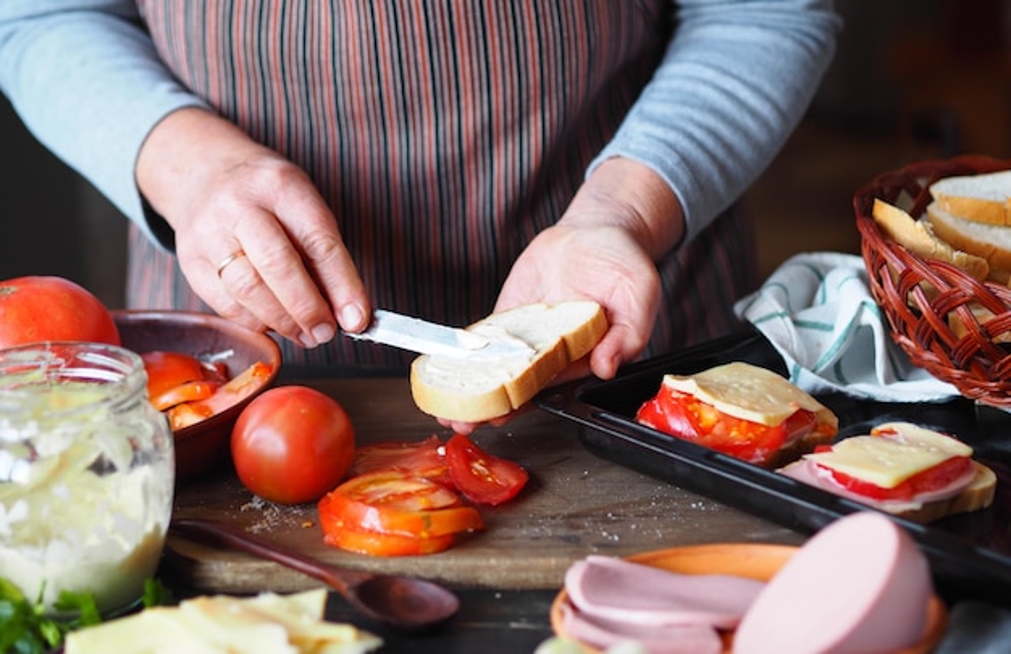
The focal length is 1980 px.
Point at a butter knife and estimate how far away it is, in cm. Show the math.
Location: (436, 338)
Endpoints: (346, 331), (533, 354)
Span in the image = sqrt((533 - 346)^2 + (354 - 331)^2) = 188 px
Actual span ≈ 11.2 cm
Depth = focal length * actual span / span in the image = 1980 * 11.2 / 188 = 118.0 cm
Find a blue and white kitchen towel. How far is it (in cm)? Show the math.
Location: (835, 331)
Endpoints: (769, 278), (931, 401)
Span in the image = sqrt((931 - 769)^2 + (401 - 278)^2) = 203 px
Actual span ≈ 12.7 cm
Depth = focal length * actual span / span in the image = 1980 * 12.7 / 203 = 123.9 cm
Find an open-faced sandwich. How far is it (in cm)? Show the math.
Location: (901, 472)
Endpoints: (779, 470), (995, 482)
Span in the image = sqrt((995 - 779)^2 + (482 - 470)^2) = 216 px
Actual span ≈ 11.2 cm
Depth = focal length * actual span / span in the image = 1980 * 11.2 / 216 = 102.7 cm
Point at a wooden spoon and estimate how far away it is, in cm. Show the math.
Location: (349, 583)
Endpoints: (171, 522), (449, 616)
Span in the image = sqrt((449 - 171)^2 + (616 - 522)^2) = 293 px
Actual span ≈ 14.2 cm
Depth = focal length * actual span / span in the image = 1980 * 14.2 / 293 = 96.0 cm
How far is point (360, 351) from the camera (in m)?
1.420
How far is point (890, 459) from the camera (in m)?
1.026
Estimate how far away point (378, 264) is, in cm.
140.9
